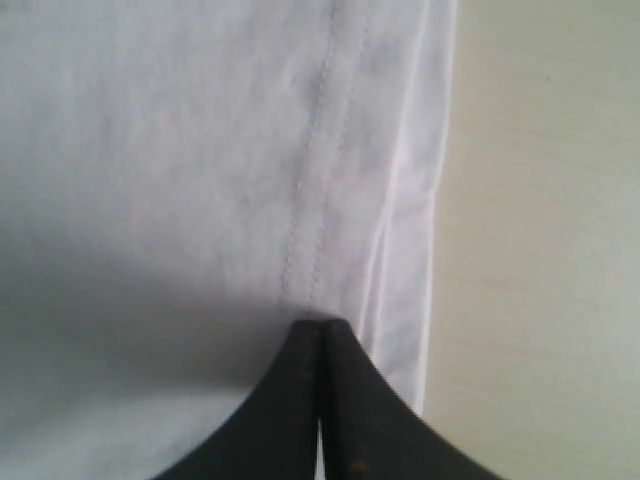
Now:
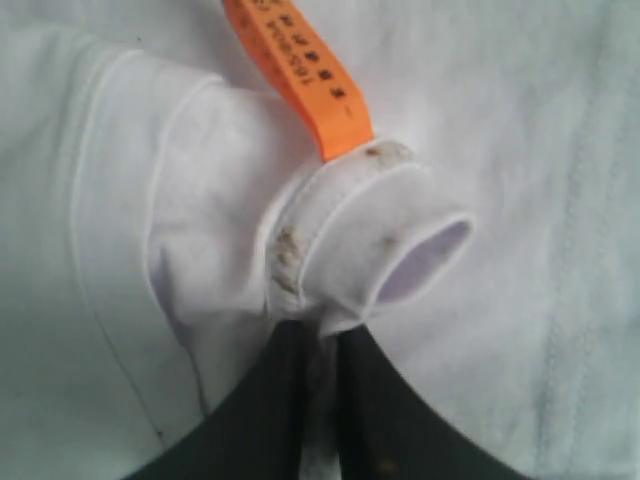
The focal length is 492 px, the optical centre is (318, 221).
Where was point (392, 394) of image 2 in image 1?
on the gripper
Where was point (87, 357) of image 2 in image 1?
out of view
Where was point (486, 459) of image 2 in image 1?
on the gripper
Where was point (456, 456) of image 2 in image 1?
on the gripper
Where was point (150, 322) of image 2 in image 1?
out of view
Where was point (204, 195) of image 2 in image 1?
out of view
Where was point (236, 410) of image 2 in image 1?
on the gripper
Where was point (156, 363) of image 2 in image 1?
out of view
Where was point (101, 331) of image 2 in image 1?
out of view
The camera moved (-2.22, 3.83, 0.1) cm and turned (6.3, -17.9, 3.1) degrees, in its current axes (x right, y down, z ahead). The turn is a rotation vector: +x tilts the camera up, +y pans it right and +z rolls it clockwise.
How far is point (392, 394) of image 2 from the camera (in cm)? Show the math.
In image 1: it moves with the camera, so can't triangulate
Depth: about 8.4 cm
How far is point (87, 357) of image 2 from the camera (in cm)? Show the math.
In image 1: out of view, so can't triangulate
Depth: about 12.5 cm
